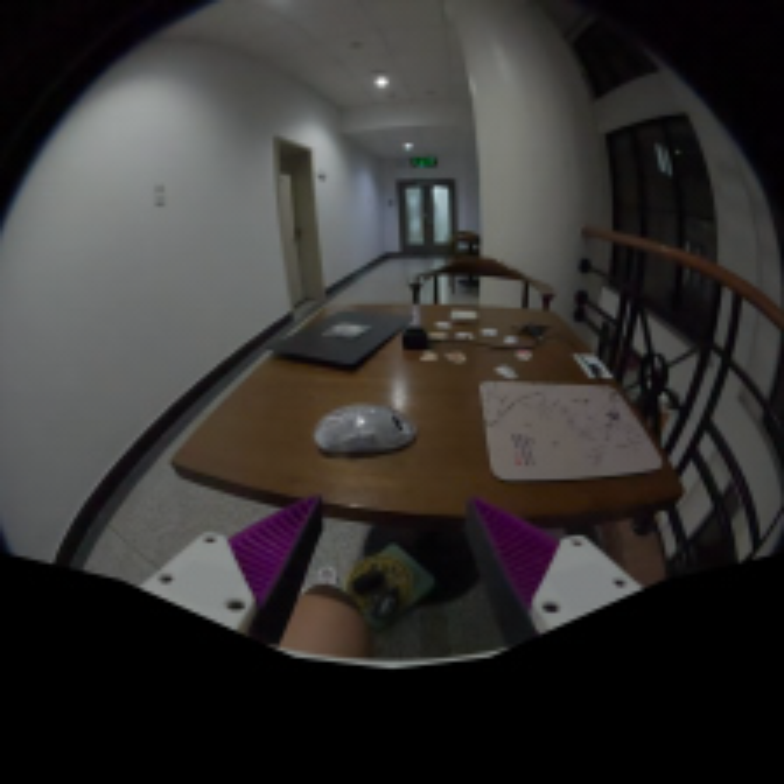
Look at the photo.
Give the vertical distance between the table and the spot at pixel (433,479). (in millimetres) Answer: It's 0 millimetres up.
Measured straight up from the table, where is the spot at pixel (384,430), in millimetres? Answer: It's 19 millimetres up.
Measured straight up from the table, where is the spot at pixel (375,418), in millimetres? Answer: Its height is 25 millimetres.
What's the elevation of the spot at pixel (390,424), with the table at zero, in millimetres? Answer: It's 20 millimetres up.
